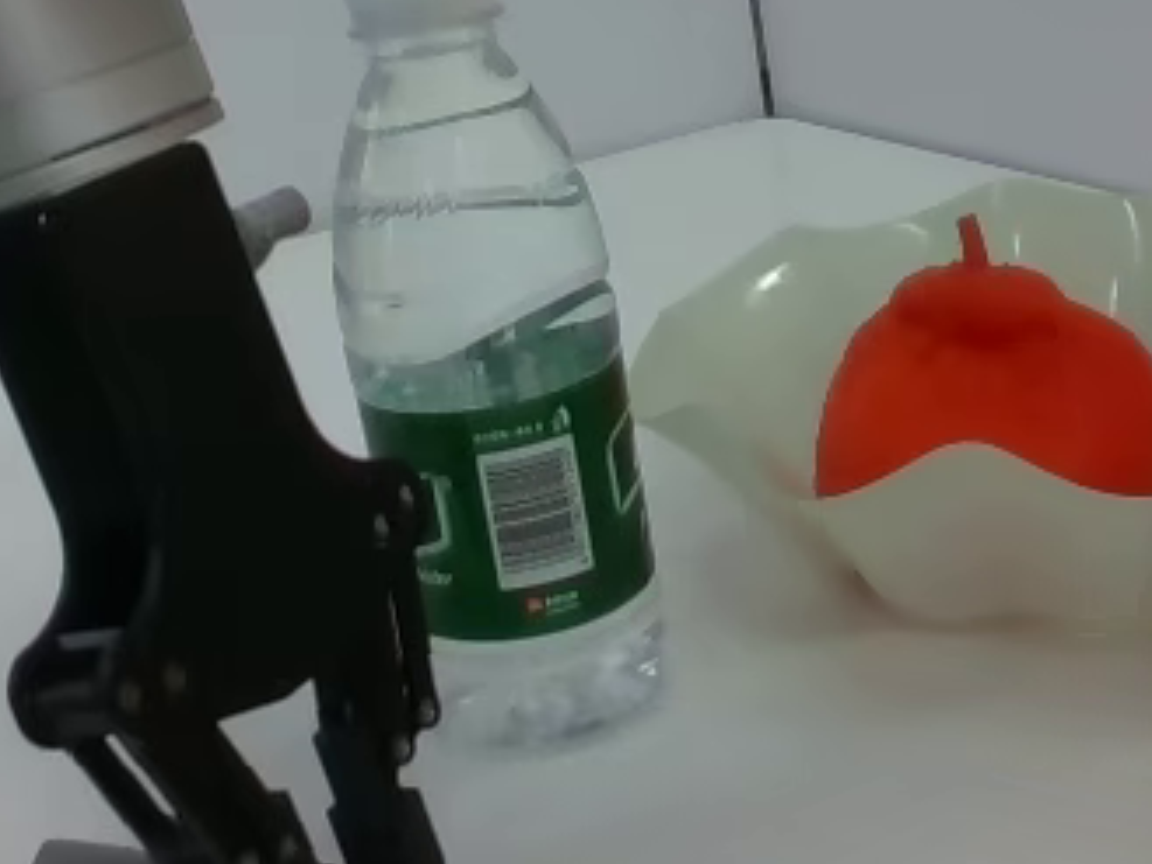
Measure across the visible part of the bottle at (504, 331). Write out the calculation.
Actual size ~ 5.7 cm
Edges: (351, 357), (613, 313)
Apparent size = sqrt((613 - 351)**2 + (357 - 313)**2) = 266 px
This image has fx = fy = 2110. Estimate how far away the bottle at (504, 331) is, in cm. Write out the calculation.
Distance from the camera = focal length * actual size / apparent size = 2110 * 5.7 / 266 = 45.2 cm
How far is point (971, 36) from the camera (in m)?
0.878
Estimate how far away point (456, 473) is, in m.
0.444
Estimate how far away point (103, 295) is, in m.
0.326
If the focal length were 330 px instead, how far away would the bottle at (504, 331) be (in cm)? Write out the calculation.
Distance from the camera = focal length * actual size / apparent size = 330 * 5.7 / 266 = 7.1 cm
